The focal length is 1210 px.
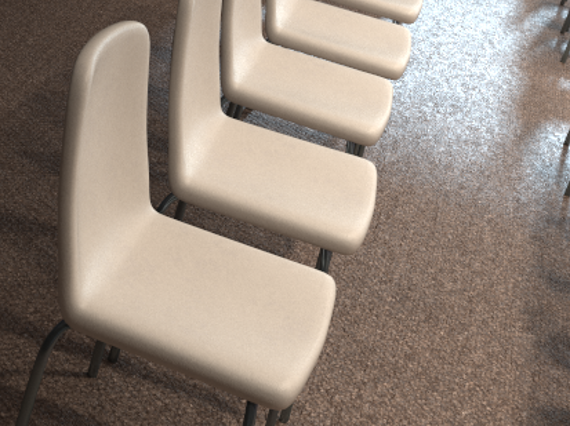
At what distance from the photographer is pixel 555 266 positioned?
3.89m

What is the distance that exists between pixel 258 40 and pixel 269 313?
1402 mm

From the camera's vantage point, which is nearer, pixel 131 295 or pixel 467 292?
pixel 131 295

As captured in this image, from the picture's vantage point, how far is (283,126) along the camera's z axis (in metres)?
4.29

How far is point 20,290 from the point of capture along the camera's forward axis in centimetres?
298

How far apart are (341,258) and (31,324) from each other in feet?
3.39

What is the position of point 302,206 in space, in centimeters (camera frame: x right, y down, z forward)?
(4, -2, 273)

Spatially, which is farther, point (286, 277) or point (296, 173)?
point (296, 173)

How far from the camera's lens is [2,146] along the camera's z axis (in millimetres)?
3595

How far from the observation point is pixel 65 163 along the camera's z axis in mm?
2049

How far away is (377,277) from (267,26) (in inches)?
32.9

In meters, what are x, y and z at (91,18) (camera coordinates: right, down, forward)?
(-0.77, -0.77, 4.73)

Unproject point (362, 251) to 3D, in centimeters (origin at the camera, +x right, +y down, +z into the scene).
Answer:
(22, 11, 363)

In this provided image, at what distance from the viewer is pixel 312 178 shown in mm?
2900

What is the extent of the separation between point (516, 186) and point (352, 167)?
5.01 feet

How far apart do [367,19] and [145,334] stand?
2.15 meters

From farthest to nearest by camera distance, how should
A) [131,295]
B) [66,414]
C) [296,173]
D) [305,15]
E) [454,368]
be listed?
1. [305,15]
2. [454,368]
3. [296,173]
4. [66,414]
5. [131,295]

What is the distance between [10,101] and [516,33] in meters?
3.02

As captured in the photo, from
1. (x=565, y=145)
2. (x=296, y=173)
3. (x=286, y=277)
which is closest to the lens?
(x=286, y=277)

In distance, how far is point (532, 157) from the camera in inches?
182

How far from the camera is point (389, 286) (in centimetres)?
350

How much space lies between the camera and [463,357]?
3276mm

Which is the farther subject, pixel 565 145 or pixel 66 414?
pixel 565 145
